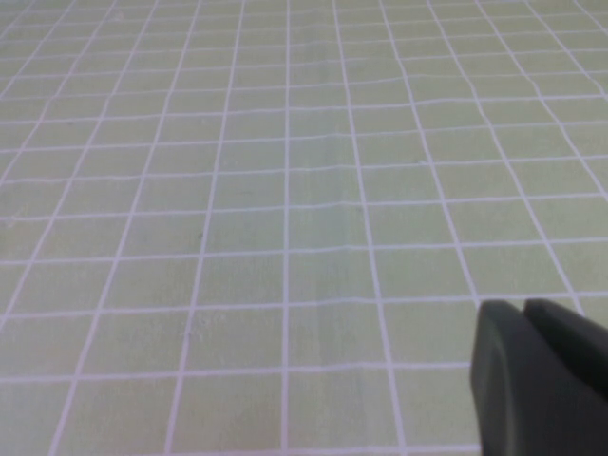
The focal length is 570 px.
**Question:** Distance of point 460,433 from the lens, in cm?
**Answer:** Approximately 24.2 cm.

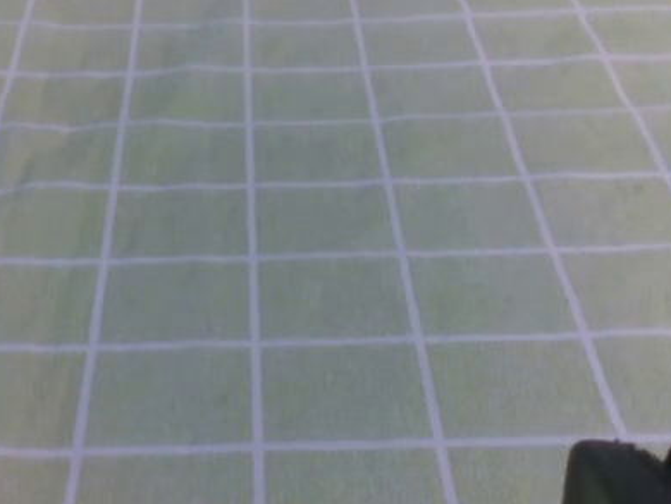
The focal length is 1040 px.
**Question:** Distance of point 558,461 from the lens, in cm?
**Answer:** Approximately 30.8 cm.

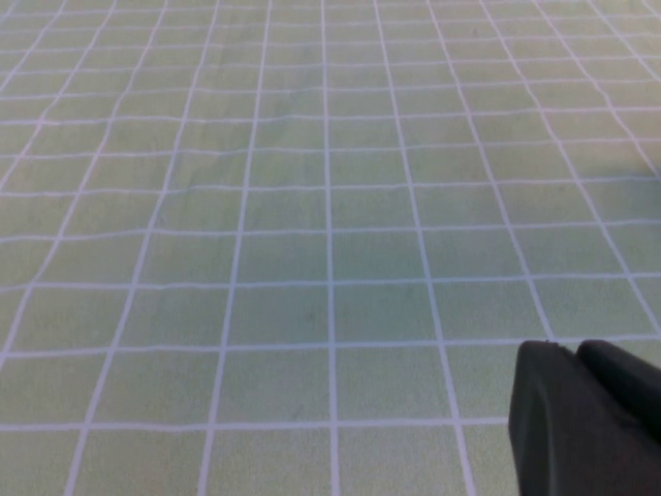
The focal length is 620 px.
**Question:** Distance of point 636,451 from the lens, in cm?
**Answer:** Approximately 7.2 cm.

